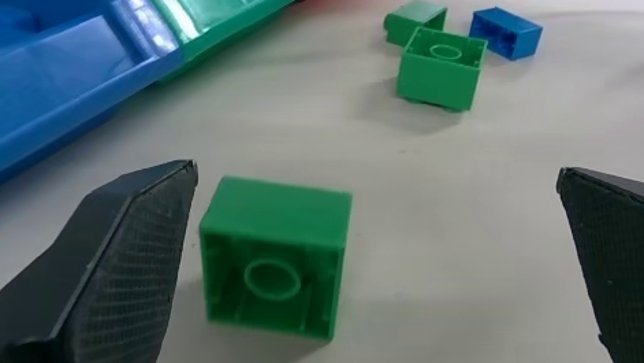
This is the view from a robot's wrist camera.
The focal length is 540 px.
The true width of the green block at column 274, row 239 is 3.1 cm.
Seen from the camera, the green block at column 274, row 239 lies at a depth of 11.5 cm.
